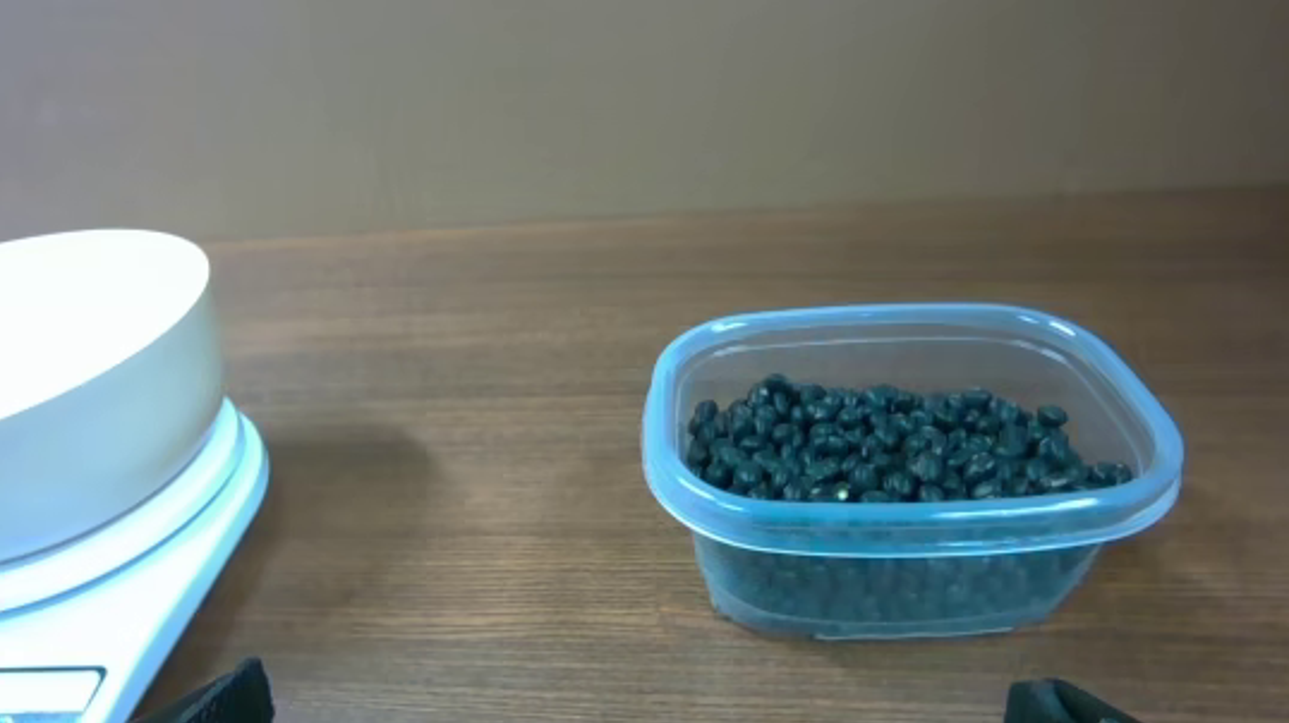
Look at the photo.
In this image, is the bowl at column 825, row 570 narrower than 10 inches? yep
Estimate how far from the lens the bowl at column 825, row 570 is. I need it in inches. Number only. 9.2
